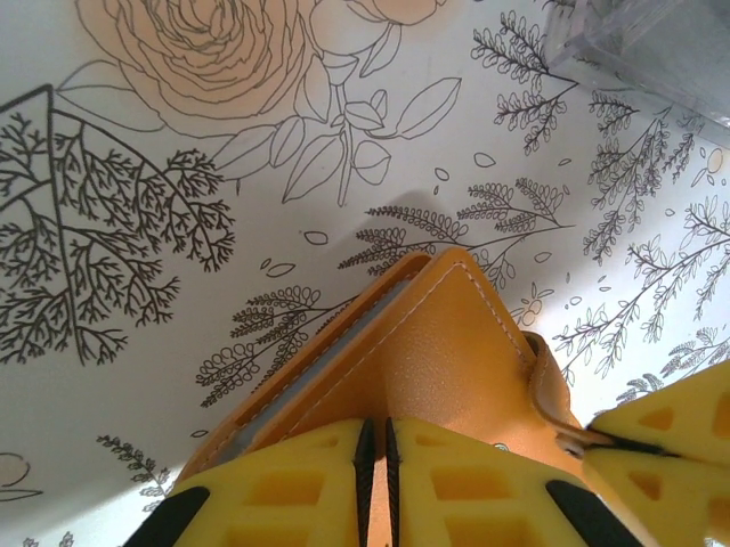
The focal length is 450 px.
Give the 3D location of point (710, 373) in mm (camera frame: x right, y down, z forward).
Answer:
(67, 20, 87)

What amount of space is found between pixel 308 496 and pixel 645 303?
0.475ft

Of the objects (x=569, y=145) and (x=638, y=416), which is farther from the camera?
(x=569, y=145)

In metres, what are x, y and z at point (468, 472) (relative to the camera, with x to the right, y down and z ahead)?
(0.015, 0.031, 0.069)

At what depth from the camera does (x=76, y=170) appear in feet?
0.243

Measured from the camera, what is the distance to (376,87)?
0.094 meters

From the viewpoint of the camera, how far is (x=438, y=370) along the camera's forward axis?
0.098 meters

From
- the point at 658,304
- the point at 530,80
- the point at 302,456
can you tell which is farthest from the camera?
the point at 658,304

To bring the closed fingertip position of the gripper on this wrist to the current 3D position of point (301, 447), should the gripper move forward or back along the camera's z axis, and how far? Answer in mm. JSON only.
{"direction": "back", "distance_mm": 19}

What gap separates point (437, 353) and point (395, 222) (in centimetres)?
3.2

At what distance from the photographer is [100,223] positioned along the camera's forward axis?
7.7 centimetres

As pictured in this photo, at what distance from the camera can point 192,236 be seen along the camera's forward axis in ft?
0.278

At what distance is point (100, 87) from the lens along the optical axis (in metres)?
0.073

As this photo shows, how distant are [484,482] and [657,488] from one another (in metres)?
0.039

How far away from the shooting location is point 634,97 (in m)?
0.130

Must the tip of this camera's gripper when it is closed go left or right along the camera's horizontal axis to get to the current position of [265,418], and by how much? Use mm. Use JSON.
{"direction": "left", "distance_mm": 24}

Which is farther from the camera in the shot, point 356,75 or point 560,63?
point 560,63

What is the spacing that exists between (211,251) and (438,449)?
0.056 m

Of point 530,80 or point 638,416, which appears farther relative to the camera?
point 530,80

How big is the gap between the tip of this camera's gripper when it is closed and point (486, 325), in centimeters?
3.5

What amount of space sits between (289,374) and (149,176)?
4.9 centimetres

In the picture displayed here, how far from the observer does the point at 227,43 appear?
0.079 metres

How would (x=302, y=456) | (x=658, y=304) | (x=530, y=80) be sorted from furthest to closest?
(x=658, y=304) > (x=530, y=80) > (x=302, y=456)

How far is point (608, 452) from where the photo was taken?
0.090 metres

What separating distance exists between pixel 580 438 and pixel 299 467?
0.203 ft

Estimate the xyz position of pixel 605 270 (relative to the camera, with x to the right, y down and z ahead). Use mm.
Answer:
(77, -1, 145)

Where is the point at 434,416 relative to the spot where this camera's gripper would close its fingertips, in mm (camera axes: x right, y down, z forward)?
(13, -2, 7)
